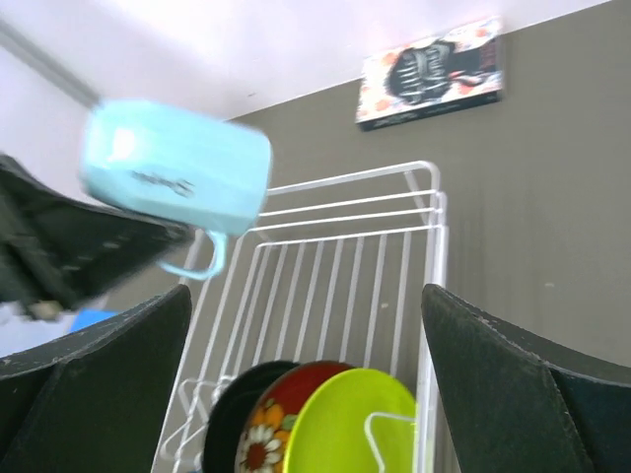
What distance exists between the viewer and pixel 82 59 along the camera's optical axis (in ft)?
2.448

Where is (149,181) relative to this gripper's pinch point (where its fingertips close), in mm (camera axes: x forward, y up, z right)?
(76, 54, -93)

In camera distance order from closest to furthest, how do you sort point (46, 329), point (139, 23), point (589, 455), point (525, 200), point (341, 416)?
point (589, 455), point (341, 416), point (525, 200), point (139, 23), point (46, 329)

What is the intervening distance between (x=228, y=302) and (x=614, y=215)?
483mm

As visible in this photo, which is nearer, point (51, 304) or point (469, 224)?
point (51, 304)

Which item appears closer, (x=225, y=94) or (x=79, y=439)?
(x=79, y=439)

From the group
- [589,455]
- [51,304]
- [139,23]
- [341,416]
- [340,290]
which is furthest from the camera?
[139,23]

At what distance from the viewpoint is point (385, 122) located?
56.6 centimetres

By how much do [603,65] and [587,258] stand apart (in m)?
0.245

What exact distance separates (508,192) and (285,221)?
310 mm

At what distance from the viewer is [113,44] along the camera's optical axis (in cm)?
69.8

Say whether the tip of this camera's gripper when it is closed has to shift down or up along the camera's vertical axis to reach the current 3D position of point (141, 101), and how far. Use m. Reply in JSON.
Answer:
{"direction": "up", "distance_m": 0.104}

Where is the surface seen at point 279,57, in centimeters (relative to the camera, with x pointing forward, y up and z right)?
(65.8, 31.2, -6.2)

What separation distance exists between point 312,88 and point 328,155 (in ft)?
0.569

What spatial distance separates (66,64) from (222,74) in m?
0.335

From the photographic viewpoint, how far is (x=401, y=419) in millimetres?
337

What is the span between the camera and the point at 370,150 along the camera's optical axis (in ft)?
1.868

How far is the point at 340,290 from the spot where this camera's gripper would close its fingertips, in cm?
34.2

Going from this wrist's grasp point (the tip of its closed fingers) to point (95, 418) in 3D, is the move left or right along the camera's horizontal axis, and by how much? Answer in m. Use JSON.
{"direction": "left", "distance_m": 0.044}

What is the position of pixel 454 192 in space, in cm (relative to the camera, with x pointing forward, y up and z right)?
(46.8, 5.7, 16.8)

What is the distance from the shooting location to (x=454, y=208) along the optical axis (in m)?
0.458

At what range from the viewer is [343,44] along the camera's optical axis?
611 mm

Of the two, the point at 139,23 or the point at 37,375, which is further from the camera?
the point at 139,23

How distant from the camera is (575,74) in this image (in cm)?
45.5

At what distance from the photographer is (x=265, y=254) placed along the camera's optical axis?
0.583 meters

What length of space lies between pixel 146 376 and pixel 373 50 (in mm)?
622

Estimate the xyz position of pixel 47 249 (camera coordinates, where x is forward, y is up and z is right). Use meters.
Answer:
(0.216, -0.006, -0.151)
